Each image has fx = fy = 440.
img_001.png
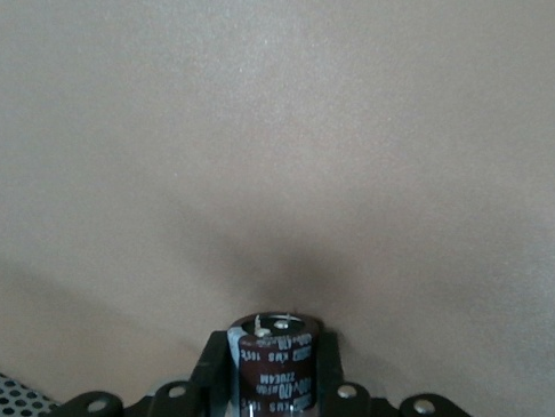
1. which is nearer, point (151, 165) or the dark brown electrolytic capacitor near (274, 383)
the dark brown electrolytic capacitor near (274, 383)
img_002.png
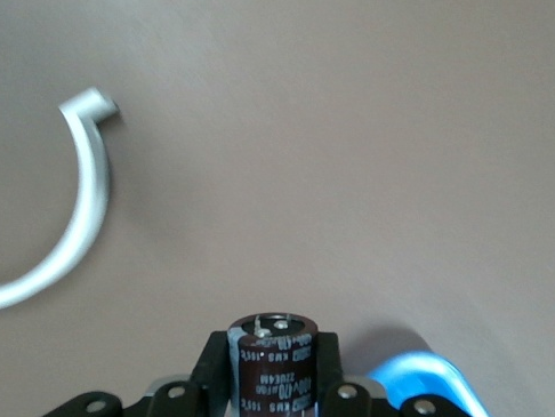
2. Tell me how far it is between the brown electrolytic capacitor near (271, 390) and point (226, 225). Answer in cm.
17.3 centimetres
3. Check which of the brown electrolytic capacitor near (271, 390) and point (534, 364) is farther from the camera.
point (534, 364)
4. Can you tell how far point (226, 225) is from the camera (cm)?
30.6 centimetres
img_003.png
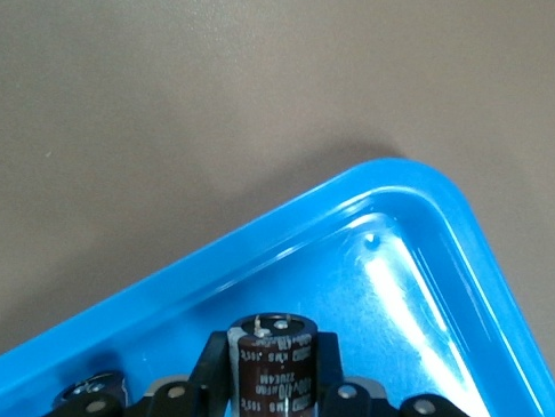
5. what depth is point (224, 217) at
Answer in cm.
20.4 centimetres
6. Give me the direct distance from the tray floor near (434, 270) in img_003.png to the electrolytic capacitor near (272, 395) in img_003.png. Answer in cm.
9.7 centimetres
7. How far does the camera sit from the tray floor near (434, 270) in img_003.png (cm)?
19.8 centimetres
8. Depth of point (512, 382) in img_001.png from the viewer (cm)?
15.2 centimetres
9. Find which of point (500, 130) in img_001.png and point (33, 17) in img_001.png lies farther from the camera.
point (33, 17) in img_001.png
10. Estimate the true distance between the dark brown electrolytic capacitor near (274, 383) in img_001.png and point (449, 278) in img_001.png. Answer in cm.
7.0 centimetres
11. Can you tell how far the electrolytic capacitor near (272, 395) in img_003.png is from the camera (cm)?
14.3 centimetres
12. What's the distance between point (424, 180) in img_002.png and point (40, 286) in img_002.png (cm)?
26.3 centimetres
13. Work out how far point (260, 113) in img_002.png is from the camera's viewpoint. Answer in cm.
30.4 centimetres
